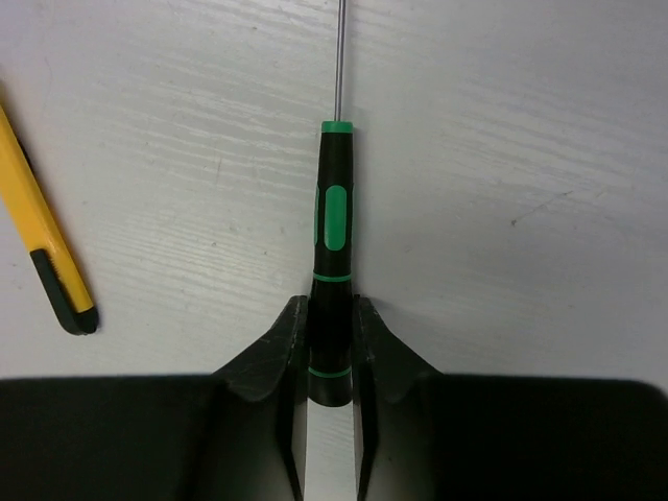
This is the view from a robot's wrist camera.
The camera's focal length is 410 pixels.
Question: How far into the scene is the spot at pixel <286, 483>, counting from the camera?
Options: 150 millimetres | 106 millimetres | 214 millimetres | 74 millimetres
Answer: 74 millimetres

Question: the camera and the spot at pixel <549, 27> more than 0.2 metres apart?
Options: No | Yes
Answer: No

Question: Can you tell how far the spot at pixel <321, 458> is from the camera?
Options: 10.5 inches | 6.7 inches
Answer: 6.7 inches

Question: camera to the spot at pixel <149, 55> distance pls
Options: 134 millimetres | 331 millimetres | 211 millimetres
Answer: 134 millimetres

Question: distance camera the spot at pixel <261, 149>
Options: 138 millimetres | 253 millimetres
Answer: 138 millimetres

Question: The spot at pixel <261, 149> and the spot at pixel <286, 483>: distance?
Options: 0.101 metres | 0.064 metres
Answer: 0.101 metres

